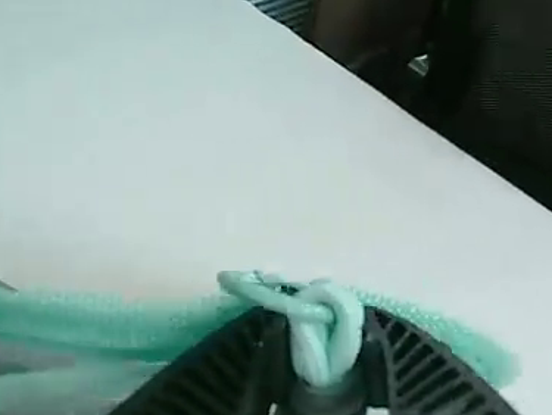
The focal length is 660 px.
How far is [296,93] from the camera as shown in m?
0.518

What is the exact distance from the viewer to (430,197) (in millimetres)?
476

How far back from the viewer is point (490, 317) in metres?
0.416

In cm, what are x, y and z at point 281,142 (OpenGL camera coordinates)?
(0.4, 4.7, -47.7)

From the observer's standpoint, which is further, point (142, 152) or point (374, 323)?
point (142, 152)

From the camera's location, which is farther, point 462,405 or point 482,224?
point 482,224

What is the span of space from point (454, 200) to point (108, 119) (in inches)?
9.74

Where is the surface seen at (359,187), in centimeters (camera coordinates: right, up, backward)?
(5.9, 1.4, -46.5)

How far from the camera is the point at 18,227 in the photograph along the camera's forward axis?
380mm

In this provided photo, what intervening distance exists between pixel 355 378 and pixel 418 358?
1.7 centimetres

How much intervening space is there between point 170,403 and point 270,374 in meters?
0.021

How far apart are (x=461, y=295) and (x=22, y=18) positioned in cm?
36.1

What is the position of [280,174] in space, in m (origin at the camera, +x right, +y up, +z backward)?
(0.003, 0.023, -0.454)

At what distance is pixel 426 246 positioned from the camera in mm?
443

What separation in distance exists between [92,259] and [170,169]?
8.4cm

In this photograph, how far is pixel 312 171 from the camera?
0.464 meters

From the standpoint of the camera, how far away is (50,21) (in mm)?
500

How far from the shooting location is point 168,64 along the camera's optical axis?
0.503 m

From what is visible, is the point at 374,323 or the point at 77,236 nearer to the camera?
the point at 374,323

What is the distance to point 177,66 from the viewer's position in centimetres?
50.3

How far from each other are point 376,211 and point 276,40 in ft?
0.626
